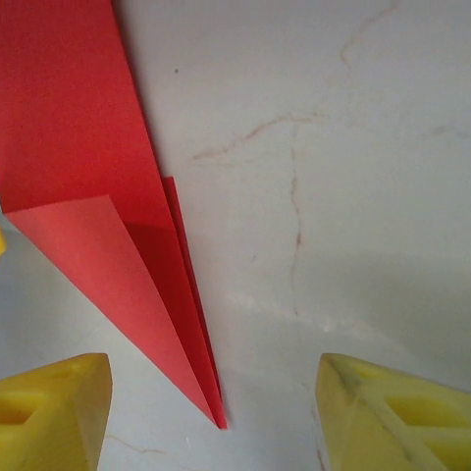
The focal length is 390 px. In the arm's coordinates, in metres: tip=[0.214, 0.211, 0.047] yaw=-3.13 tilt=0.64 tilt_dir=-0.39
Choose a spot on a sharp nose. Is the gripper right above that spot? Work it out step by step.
Sharp nose: pixel (218, 421)
Where the gripper would land: (279, 318)
Offset right in the picture ≈ -0.022 m
Offset up in the picture ≈ -0.048 m
Picture right, in the arm's axes = (cos(yaw), sin(yaw)) = (cos(-3.13), sin(-3.13)) = (-1.000, -0.012)
Picture up, in the arm's axes = (-sin(yaw), cos(yaw)) = (0.012, -1.000)
Move = offset right × picture right + offset up × picture up = -0.022 × (-1.000, -0.012) + (-0.048) × (0.012, -1.000) = (0.021, 0.048) m
New position = tip + move = (0.214, 0.211) + (0.021, 0.048) = (0.235, 0.259) m
Length of the move = √(0.021² + 0.048²) = 0.052 m
Lined up (within 0.02 m)? 0.052 ≥ 0.02, so no
